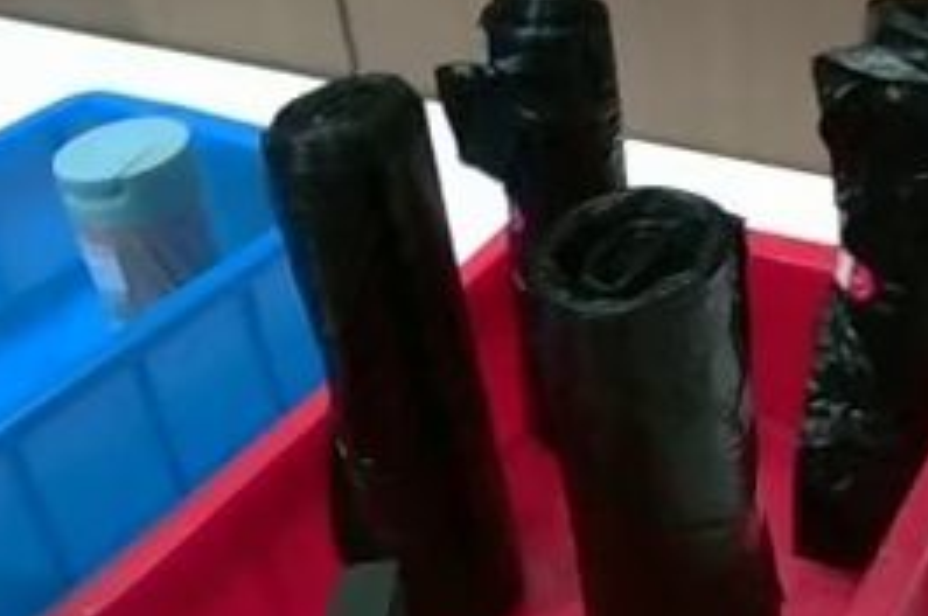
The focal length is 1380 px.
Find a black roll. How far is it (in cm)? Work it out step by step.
Position in the image: (418, 488)
Opposite edges: (326, 374), (470, 346)
Size in the image = sqrt((470 - 326)**2 + (374 - 346)**2) = 147 px
Actual size ~ 3.7 cm
Depth = focal length * actual size / size in the image = 1380 * 3.7 / 147 = 34.7 cm
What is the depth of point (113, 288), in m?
0.515
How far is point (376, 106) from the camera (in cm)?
33.5
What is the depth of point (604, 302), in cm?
26.6
